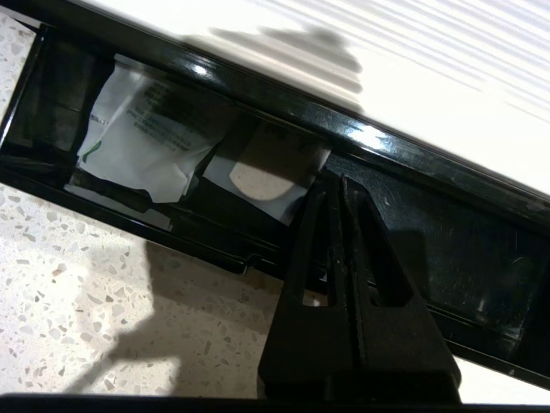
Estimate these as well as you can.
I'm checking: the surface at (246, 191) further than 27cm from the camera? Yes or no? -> no
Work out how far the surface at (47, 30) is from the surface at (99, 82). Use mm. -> 26mm
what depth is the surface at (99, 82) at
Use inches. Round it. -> 6in
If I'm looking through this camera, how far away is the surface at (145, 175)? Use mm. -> 134mm
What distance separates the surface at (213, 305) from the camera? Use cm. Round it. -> 16cm
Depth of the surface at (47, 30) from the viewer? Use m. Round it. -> 0.12m
